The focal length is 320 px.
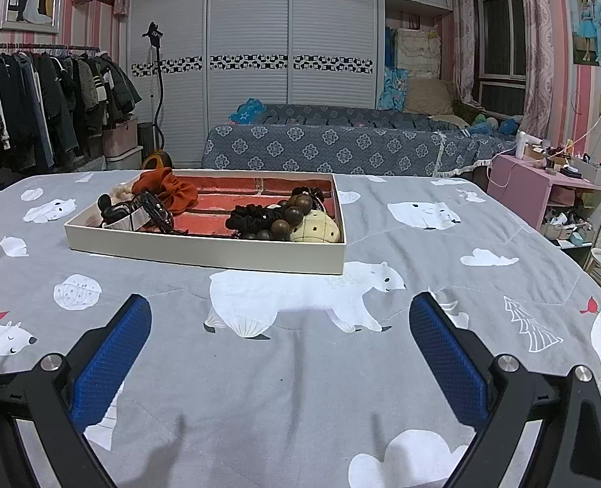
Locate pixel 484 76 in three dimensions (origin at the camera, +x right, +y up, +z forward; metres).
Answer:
(2.106, 1.776, 2.713)

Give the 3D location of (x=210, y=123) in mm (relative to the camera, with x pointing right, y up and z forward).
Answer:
(-1019, 1358, 3305)

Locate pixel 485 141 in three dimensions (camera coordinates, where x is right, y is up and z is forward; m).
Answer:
(1.111, 0.569, 1.574)

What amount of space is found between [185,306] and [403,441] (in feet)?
0.65

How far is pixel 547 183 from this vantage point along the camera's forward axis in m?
1.19

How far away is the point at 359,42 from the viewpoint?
295.2cm

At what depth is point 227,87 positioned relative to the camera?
3141 millimetres

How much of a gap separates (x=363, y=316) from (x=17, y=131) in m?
1.87

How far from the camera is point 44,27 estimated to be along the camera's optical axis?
1.42 metres

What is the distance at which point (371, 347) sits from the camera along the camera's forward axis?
0.22 metres

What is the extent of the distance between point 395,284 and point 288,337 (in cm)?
11.6

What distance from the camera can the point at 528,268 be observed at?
0.983 feet

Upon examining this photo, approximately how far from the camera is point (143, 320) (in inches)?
3.81

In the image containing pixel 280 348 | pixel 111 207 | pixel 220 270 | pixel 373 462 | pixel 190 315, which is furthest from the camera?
pixel 111 207

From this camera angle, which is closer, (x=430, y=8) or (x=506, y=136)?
(x=506, y=136)

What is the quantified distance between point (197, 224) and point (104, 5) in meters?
3.61

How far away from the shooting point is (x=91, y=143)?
6.764ft

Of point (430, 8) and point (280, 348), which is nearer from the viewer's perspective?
point (280, 348)

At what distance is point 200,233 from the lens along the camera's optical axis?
0.38m

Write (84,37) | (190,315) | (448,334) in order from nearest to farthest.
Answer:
(448,334)
(190,315)
(84,37)

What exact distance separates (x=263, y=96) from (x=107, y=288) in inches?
133.91

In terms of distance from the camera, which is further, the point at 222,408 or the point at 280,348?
the point at 280,348

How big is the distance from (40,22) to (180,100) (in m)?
1.93
